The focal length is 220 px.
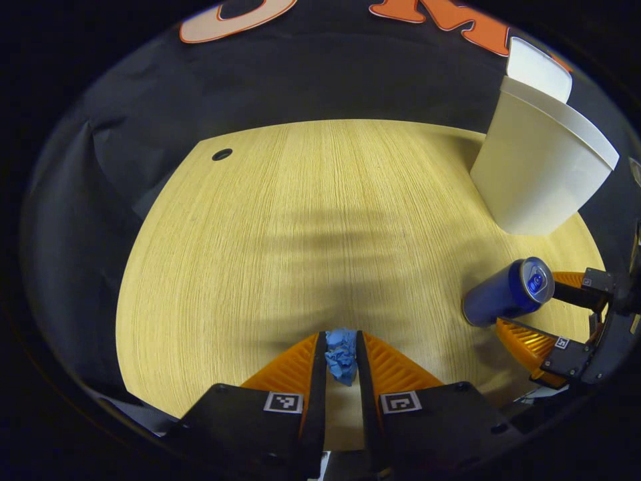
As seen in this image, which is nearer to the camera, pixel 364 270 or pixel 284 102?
pixel 364 270

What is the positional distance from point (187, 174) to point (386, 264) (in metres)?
0.451

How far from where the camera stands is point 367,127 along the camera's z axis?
1.464 feet

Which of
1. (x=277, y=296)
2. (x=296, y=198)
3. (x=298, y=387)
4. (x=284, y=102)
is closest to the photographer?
(x=298, y=387)

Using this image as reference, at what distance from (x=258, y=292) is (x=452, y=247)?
253mm

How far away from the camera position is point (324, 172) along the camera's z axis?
34.2cm

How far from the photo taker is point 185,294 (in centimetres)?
23.3

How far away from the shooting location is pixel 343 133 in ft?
1.400

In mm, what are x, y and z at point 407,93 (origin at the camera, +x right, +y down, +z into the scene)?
(216, -450, 404)

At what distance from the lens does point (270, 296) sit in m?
0.226

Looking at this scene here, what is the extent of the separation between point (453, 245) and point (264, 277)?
24.6cm

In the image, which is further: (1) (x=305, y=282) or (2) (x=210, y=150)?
(2) (x=210, y=150)

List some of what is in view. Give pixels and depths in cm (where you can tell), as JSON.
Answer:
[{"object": "blue paper", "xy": [341, 355]}, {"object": "can", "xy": [508, 291]}, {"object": "table", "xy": [287, 221], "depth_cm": 28.5}, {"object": "bin", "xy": [539, 170]}]

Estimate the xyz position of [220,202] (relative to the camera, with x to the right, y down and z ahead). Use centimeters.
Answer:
(-16.6, -7.1, 31.8)

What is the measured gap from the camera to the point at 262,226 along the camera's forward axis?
28.3 centimetres

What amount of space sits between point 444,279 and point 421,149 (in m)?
0.328

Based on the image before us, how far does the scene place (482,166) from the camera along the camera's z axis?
1.035 ft

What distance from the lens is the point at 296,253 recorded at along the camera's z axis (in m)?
0.256
